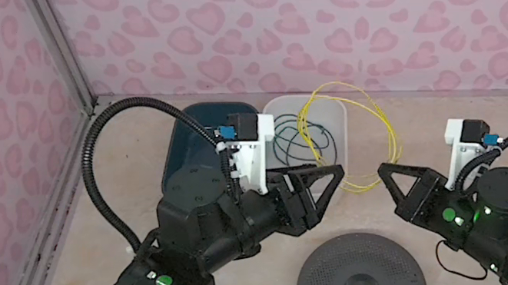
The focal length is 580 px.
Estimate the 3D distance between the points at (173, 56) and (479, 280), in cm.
78.8
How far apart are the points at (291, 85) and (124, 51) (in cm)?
35.1
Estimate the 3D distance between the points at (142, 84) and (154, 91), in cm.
2.9
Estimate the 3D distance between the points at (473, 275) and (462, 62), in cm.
62.6
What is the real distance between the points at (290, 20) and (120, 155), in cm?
43.1
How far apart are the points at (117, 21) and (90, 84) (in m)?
0.198
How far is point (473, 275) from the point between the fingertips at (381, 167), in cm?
17.8
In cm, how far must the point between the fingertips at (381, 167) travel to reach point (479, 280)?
18.7
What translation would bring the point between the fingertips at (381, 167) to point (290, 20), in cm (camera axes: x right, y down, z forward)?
-14.7, -27.2, 36.4
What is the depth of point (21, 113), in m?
1.032
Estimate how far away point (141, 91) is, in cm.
125.0
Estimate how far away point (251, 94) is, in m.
1.259
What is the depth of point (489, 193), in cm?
58.1
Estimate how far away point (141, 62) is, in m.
1.200
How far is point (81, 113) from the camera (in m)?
1.262
